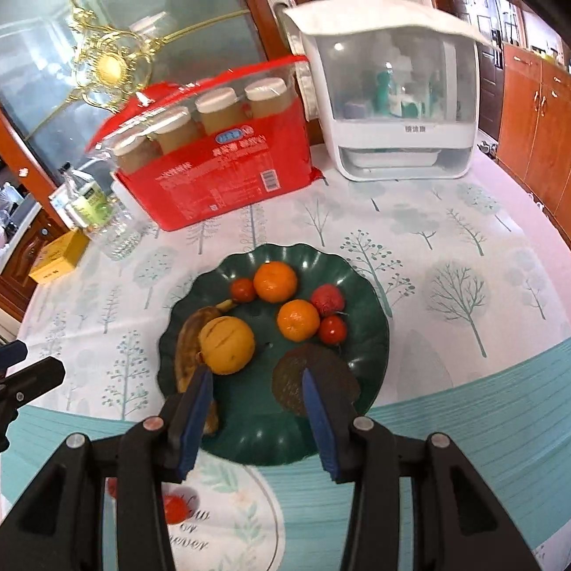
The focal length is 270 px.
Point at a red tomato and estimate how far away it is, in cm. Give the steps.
Position in the image: (333, 328)
Edge pixels: (332, 315), (332, 345)
Span in pixels = 345 - 315 = 30 px
Real span ≈ 2.7 cm
Distance from the camera = focal length · real span / span in pixels = 270 · 2.7 / 30 = 24.3 cm
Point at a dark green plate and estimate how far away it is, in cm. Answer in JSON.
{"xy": [259, 433], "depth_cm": 22.4}
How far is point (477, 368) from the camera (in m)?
0.193
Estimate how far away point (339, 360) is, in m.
0.198
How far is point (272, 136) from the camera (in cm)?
31.1
